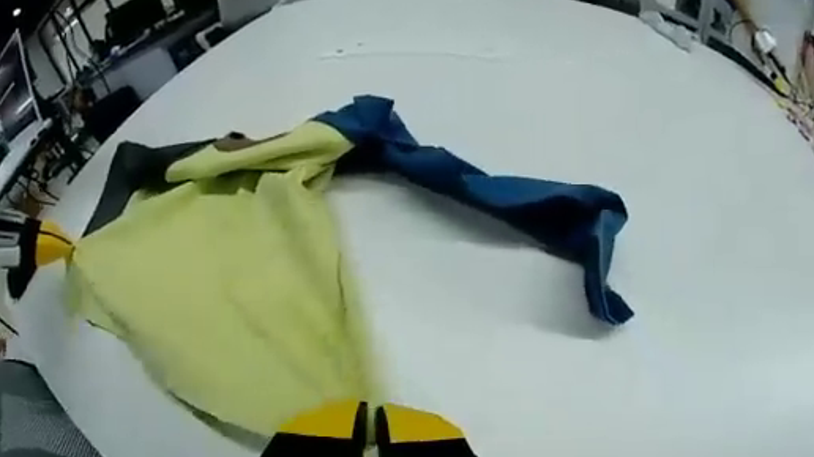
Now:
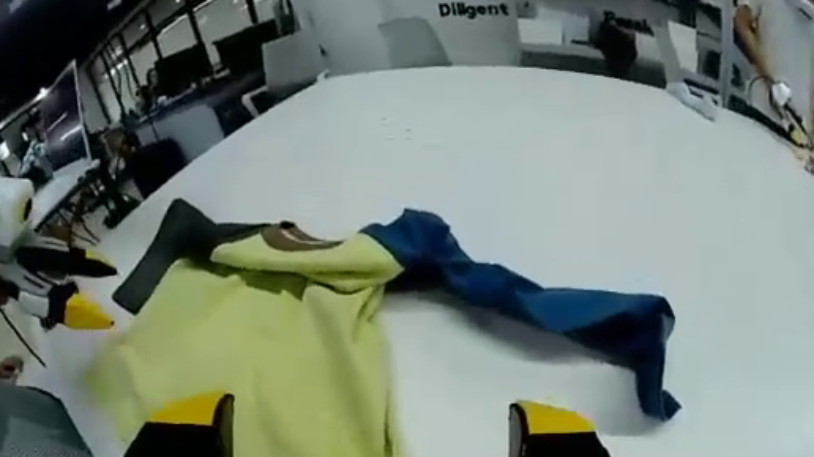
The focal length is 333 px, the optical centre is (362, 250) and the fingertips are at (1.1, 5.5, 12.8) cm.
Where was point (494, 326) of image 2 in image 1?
[442, 209]
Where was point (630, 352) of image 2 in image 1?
[577, 245]
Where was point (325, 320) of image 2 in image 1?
[278, 202]
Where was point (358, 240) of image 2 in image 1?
[308, 126]
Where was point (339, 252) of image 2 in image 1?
[290, 138]
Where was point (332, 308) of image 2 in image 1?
[284, 188]
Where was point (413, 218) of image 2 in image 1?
[363, 102]
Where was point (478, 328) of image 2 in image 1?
[426, 209]
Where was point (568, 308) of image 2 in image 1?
[514, 193]
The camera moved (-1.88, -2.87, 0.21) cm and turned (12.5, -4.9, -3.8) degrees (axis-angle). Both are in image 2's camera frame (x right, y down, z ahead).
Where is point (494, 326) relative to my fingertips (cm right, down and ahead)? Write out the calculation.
Match in image 1: (442, 209)
Lens distortion: too large to triangulate
Depth ≈ 22.8 cm
Right of the camera ≈ 9.8 cm
Down from the camera ≈ 5.6 cm
From the fingertips = (right, down, depth) − fingertips = (9.8, 5.6, 22.8) − (1.1, 5.5, 12.8) = (8.7, 0.1, 10.0) cm
Between the fingers? no
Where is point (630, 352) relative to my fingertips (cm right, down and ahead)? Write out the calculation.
Match in image 1: (577, 245)
Lens distortion: too large to triangulate
Depth ≈ 16.4 cm
Right of the camera ≈ 18.2 cm
Down from the camera ≈ 6.9 cm
From the fingertips = (right, down, depth) − fingertips = (18.2, 6.9, 16.4) − (1.1, 5.5, 12.8) = (17.1, 1.4, 3.6) cm
Between the fingers? no
